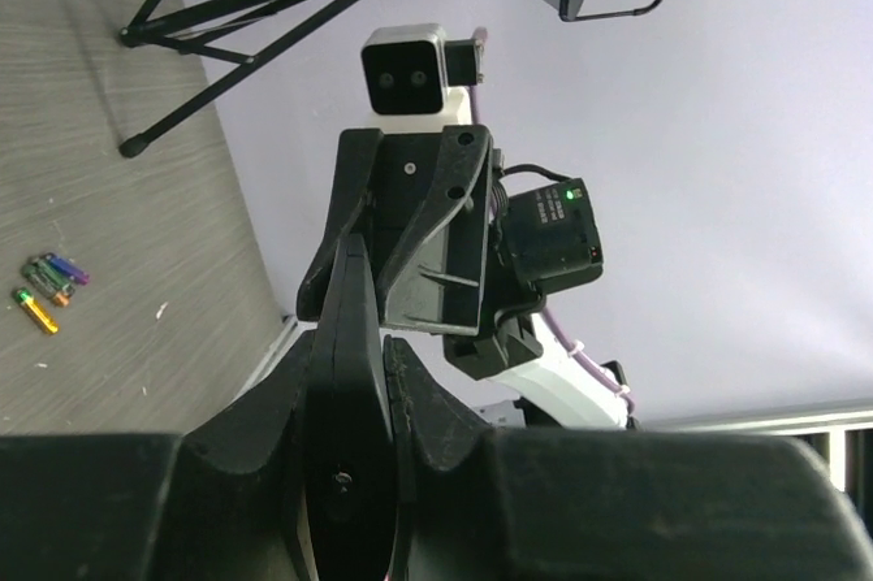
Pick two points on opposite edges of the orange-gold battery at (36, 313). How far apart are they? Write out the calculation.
True size ≈ 4.4 cm
Opposite edges: (17, 290), (54, 333)
Size in pixels = √((54 − 17)² + (333 − 290)²) = 57 px
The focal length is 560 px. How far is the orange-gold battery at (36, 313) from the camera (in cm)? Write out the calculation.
Depth = focal length × true size / size in pixels = 560 × 4.4 / 57 = 43.2 cm
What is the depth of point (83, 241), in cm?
49.7
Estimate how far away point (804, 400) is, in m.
0.840
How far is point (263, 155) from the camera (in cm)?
83.4
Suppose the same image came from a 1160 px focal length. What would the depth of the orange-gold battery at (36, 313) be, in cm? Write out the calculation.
Depth = focal length × true size / size in pixels = 1160 × 4.4 / 57 = 89.5 cm
